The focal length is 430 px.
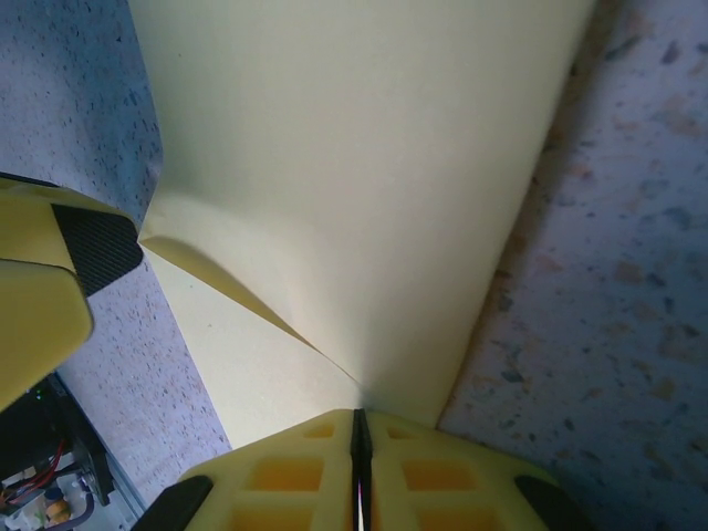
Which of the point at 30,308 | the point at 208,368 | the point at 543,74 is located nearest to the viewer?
the point at 543,74

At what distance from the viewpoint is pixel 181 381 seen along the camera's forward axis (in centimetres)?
16.9

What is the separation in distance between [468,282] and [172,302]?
112mm

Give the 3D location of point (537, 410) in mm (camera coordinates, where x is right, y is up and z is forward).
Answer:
(27, -21, 64)

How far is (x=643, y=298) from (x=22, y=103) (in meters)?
0.278

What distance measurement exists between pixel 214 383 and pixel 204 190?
6.6cm

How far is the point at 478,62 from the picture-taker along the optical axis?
5.6 cm

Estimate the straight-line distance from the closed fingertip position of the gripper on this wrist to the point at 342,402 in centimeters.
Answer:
0.8

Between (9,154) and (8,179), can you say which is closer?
(8,179)

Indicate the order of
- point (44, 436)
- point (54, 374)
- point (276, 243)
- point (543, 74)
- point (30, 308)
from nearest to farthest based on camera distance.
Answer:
point (543, 74), point (30, 308), point (276, 243), point (44, 436), point (54, 374)

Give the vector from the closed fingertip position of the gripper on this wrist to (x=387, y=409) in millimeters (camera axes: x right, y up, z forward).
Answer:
(5, 7, -6)

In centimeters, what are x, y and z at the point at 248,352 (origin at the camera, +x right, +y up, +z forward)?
(-2.9, -2.3, 11.9)

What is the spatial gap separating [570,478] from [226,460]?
52mm

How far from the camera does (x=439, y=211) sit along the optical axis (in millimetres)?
66

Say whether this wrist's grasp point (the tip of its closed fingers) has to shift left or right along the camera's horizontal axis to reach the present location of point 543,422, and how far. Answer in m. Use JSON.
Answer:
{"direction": "right", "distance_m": 0.027}

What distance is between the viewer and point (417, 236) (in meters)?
0.070

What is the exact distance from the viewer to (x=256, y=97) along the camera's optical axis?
0.086m

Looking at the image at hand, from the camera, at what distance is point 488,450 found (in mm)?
70

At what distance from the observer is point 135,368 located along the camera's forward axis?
0.209 m

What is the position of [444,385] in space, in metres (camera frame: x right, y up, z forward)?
(0.015, -0.020, 0.075)

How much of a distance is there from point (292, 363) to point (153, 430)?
157mm

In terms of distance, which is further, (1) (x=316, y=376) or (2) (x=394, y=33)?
(1) (x=316, y=376)

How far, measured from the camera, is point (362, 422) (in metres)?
0.082

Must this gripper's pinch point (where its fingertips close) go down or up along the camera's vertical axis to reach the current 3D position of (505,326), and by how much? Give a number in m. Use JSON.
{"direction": "up", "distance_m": 0.026}

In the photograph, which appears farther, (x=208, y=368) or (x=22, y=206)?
(x=208, y=368)

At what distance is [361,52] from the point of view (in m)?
0.067

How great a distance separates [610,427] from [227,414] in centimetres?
11.7
